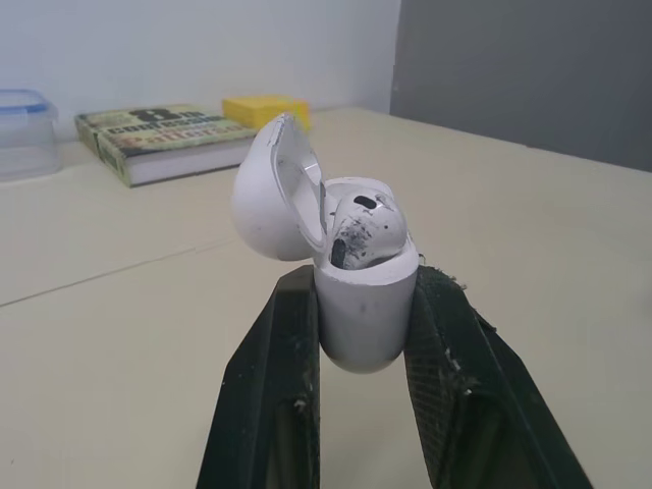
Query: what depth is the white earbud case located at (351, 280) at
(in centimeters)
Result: 7.2 cm
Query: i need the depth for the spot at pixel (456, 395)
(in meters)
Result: 0.060 m
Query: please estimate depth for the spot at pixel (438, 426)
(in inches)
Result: 2.6 in
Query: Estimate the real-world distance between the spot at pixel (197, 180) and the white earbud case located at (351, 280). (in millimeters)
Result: 392 mm
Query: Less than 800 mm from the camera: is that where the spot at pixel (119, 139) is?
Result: Yes
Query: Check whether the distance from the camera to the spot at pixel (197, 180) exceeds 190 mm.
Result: Yes
